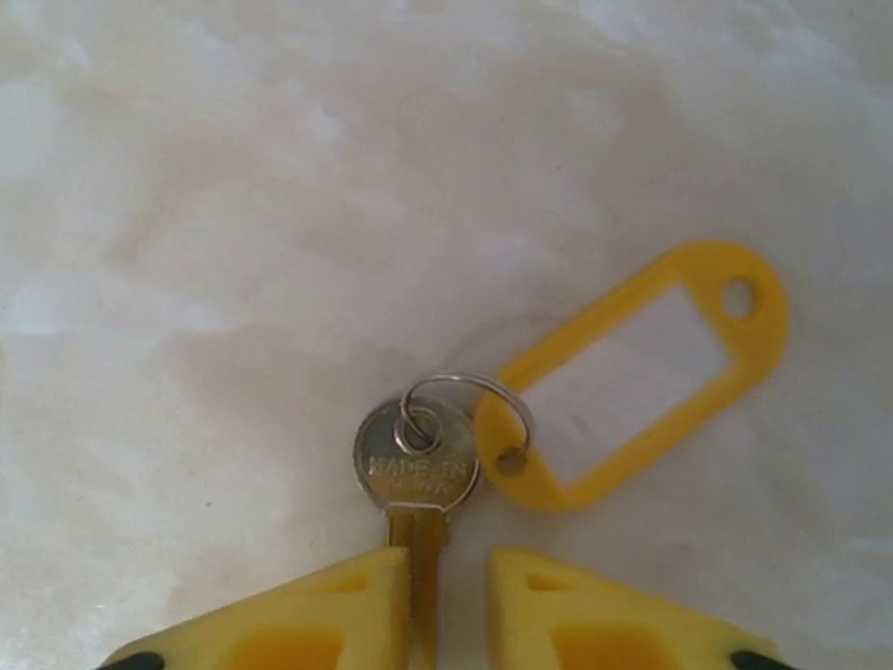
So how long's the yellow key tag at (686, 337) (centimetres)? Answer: 5.0
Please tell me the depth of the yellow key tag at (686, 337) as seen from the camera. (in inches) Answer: 3.8
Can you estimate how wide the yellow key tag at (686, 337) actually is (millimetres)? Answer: 23
